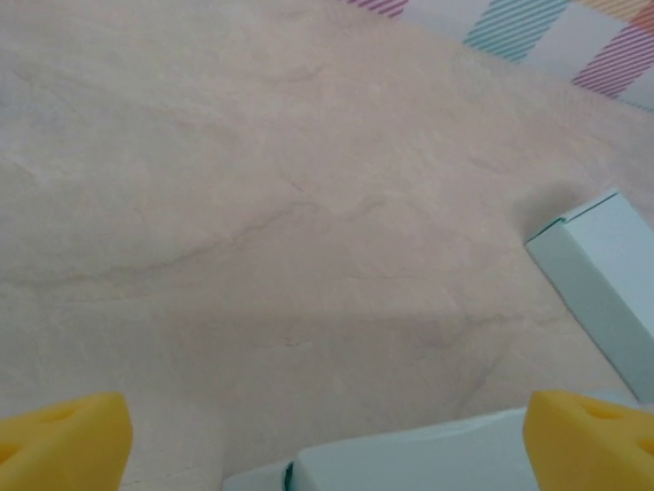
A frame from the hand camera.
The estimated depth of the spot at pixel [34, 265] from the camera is 23 centimetres.
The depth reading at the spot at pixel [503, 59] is 53 centimetres.
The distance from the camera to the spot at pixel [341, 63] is 41 centimetres.
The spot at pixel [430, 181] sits 38 centimetres from the camera.
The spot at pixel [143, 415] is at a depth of 22 centimetres.
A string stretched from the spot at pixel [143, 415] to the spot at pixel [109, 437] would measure 15 centimetres.
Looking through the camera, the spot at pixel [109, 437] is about 9 centimetres away.
